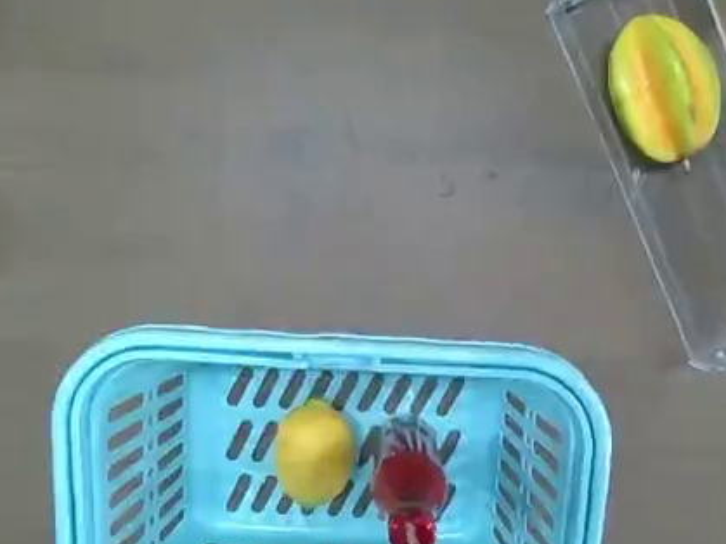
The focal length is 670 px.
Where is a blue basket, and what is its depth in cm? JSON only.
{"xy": [97, 458], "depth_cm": 39.9}
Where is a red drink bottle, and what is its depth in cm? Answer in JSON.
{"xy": [409, 482], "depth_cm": 42.8}
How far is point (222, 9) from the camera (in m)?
0.507
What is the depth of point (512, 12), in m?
0.507
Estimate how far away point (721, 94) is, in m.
0.516
